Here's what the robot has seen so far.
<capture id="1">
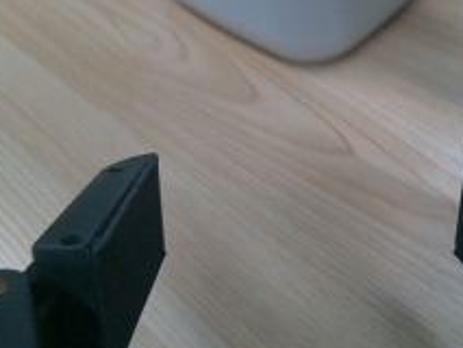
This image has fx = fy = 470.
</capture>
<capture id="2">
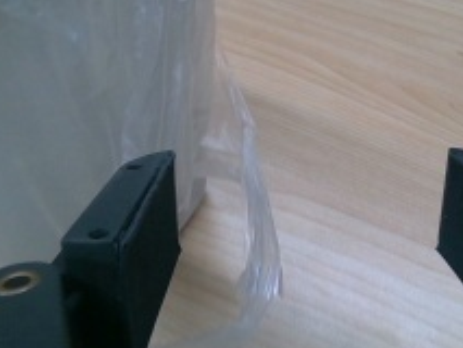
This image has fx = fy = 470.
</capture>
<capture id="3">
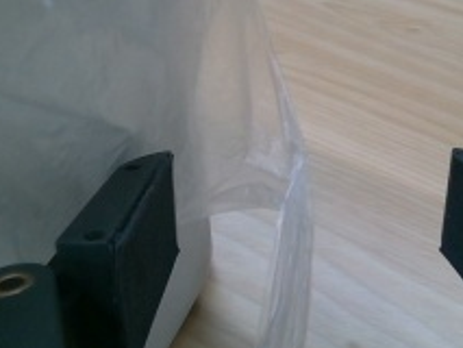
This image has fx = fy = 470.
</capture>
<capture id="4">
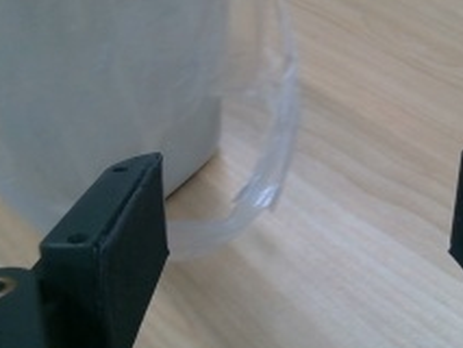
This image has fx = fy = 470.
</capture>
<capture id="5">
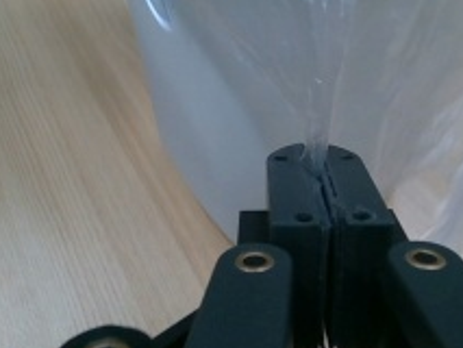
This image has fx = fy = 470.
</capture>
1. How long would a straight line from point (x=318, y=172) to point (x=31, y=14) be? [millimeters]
301 millimeters
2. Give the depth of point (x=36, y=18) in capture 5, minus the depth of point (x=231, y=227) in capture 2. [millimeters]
97 millimeters
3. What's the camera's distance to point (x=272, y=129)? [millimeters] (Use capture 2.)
271 millimeters
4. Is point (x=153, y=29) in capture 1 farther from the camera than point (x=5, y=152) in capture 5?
no
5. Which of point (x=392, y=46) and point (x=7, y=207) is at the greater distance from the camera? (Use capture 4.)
point (x=392, y=46)
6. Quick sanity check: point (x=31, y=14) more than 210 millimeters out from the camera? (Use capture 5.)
yes
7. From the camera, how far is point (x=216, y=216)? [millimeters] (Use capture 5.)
214 millimeters
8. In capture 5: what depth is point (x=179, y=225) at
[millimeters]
229 millimeters
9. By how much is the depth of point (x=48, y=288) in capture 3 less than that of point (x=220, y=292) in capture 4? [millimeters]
139 millimeters
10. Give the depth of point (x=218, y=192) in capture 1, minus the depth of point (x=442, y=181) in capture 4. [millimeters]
-90 millimeters
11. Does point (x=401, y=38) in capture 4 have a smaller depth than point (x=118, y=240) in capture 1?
no
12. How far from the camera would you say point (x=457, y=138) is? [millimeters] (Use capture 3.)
225 millimeters
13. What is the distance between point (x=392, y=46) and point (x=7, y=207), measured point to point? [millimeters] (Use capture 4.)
248 millimeters
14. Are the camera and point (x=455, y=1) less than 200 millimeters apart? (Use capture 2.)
no
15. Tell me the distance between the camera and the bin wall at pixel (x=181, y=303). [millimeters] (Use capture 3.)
167 millimeters
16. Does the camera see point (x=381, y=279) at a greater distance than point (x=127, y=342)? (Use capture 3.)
yes
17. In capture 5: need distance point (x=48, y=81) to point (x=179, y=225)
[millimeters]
130 millimeters
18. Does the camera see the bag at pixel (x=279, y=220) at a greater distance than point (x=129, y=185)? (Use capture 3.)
yes
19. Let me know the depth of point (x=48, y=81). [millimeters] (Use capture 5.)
289 millimeters
